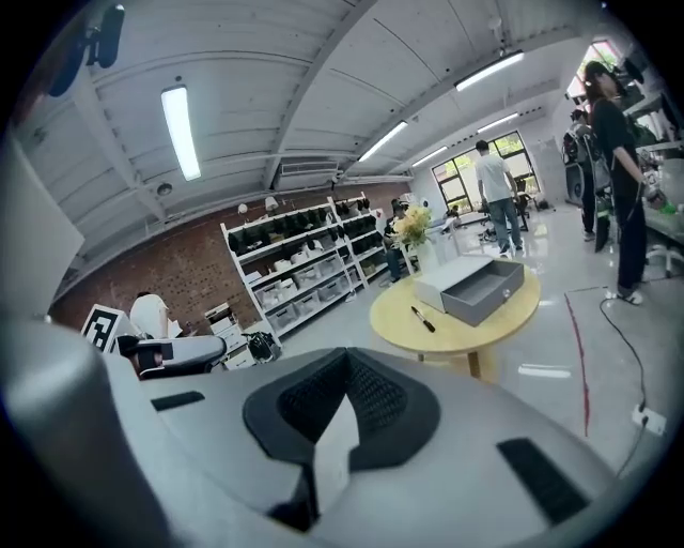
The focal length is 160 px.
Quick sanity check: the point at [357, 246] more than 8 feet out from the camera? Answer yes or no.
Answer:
yes
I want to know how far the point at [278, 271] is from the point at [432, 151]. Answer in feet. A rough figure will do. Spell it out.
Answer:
seventeen feet
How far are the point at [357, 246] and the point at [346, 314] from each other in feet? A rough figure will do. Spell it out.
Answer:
five feet
